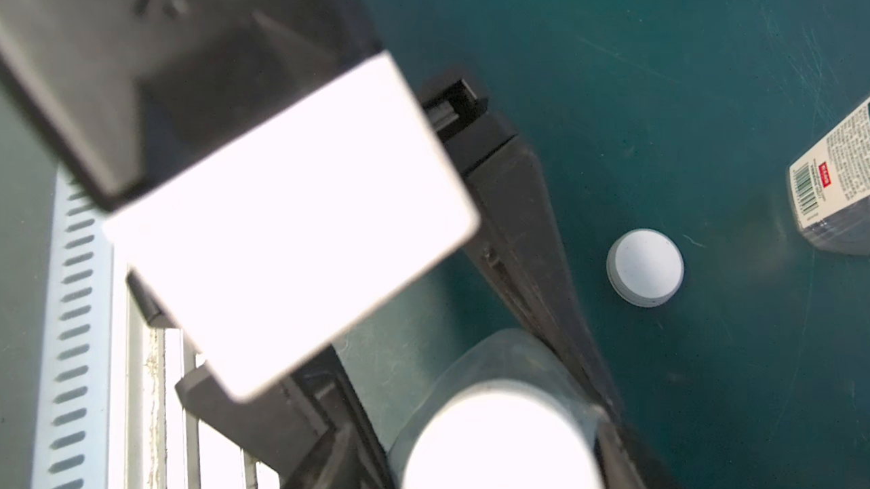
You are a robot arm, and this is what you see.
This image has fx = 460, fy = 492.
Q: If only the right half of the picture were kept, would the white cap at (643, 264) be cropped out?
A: no
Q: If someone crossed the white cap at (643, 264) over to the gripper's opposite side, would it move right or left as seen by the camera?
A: left
